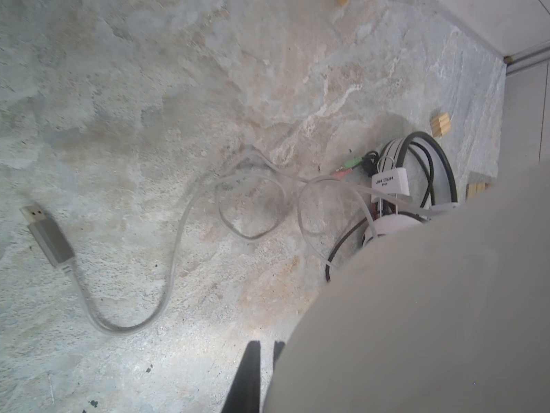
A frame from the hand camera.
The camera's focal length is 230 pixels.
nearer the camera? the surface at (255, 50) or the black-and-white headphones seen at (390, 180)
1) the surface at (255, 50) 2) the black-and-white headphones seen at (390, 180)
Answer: 1
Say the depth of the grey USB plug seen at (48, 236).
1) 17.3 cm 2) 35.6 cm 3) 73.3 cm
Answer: 1
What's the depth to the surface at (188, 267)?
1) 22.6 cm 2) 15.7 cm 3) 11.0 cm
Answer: 1
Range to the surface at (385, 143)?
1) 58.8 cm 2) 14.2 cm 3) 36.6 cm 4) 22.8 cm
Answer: 3
